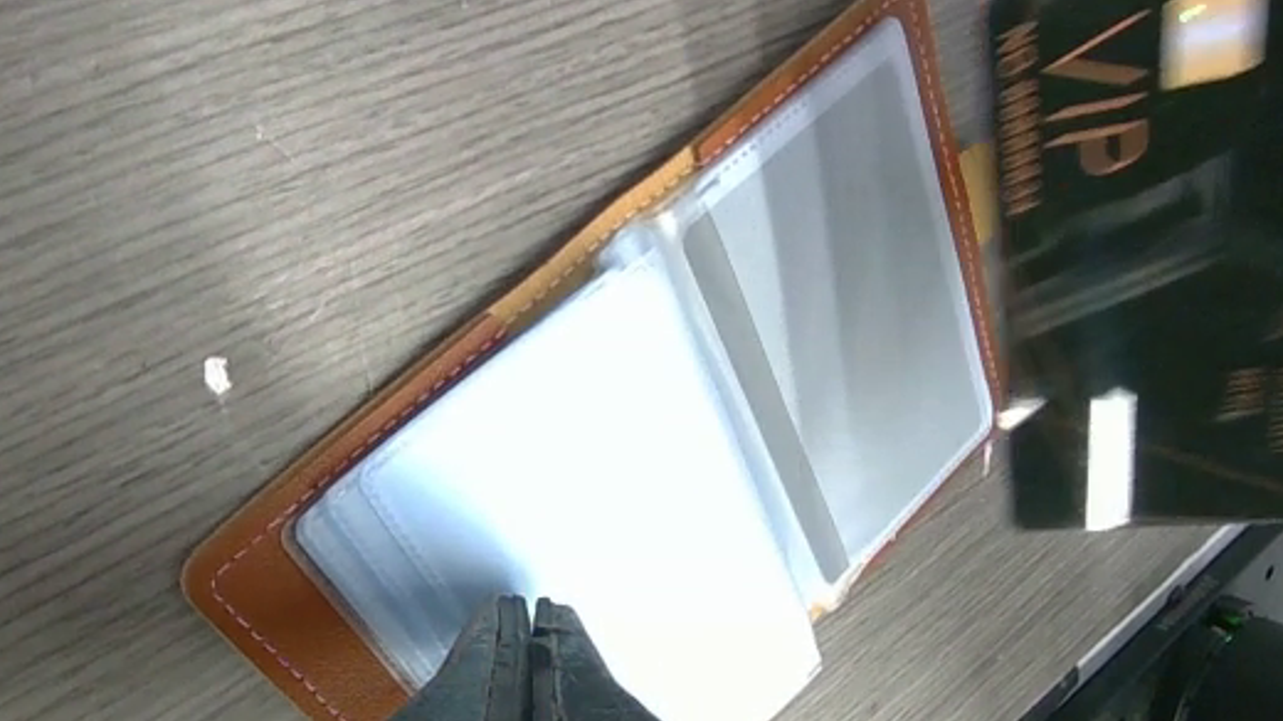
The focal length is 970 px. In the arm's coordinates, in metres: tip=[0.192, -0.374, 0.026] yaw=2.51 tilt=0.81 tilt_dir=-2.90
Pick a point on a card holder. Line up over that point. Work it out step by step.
Card holder: pixel (329, 583)
Where the gripper would land: (484, 598)
Error right in the image ≈ -0.028 m
Error up in the image ≈ 0.010 m
Image right, in the arm's axes = (cos(yaw), sin(yaw)) = (cos(2.51), sin(2.51)) = (-0.807, 0.590)
Image up, in the arm's axes = (-sin(yaw), cos(yaw)) = (-0.590, -0.807)
Move = error right × image right + error up × image up = -0.028 × (-0.807, 0.590) + 0.010 × (-0.590, -0.807) = (0.017, -0.025) m
Goal = tip + move = (0.192, -0.374) + (0.017, -0.025) = (0.209, -0.399) m
Length of the move = √(0.017² + (-0.025)²) = 0.030 m
Lined up to begin with (within 0.02 m)? 0.030 ≥ 0.02, so no
